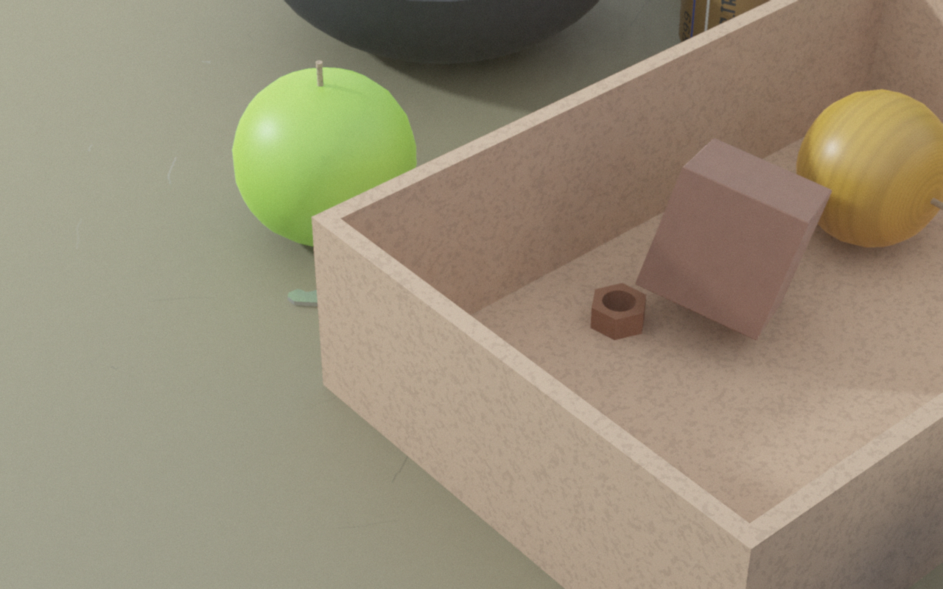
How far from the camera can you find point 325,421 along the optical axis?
64.0 cm

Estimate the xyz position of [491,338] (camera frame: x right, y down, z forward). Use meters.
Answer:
(0.006, 0.014, 0.558)

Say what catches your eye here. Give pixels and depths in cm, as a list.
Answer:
- nut (618,311): 66.7 cm

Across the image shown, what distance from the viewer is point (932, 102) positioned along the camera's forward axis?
30.23 inches

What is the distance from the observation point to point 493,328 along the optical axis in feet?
2.214

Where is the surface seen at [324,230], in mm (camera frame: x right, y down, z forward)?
(-49, -21, 605)

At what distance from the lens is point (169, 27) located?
0.855 meters

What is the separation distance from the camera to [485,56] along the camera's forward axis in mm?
798

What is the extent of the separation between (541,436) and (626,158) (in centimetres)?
18.1

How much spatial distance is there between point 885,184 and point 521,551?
0.204m

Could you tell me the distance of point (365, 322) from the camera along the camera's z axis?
0.609 metres

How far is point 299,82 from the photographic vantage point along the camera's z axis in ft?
2.276

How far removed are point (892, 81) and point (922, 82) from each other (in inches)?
0.65

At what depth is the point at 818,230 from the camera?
0.723 m

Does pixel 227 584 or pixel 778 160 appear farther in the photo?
pixel 778 160

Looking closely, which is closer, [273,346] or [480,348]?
[480,348]

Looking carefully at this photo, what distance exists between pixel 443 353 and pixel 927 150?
21.8 centimetres

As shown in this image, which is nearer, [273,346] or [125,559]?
[125,559]
